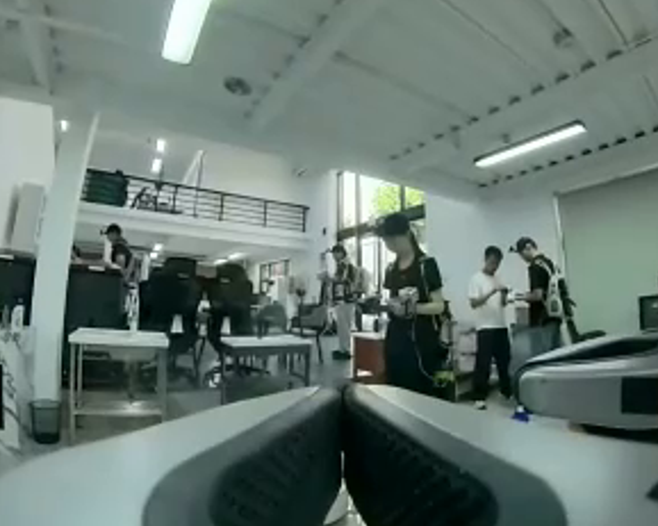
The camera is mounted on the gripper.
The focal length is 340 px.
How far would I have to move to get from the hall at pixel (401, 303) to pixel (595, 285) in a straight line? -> 3.84 meters
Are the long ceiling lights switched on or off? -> On
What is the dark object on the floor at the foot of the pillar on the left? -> A waste bin
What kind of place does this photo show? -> A large indoor workspace
